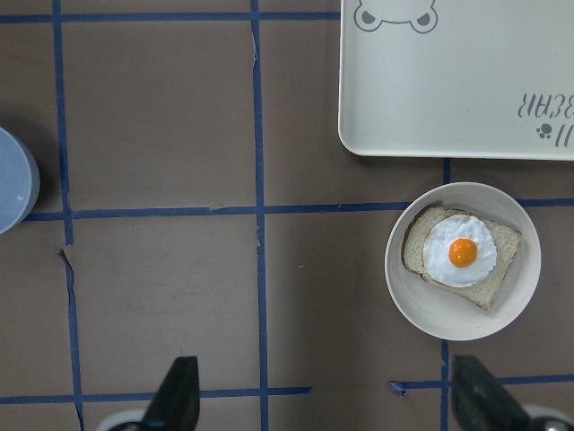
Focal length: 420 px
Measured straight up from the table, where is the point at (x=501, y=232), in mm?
20
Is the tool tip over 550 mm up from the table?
No.
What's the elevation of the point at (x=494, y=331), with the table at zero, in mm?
28
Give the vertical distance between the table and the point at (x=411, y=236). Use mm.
18
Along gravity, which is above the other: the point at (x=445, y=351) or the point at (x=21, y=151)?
point at (x=21, y=151)
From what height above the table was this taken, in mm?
529
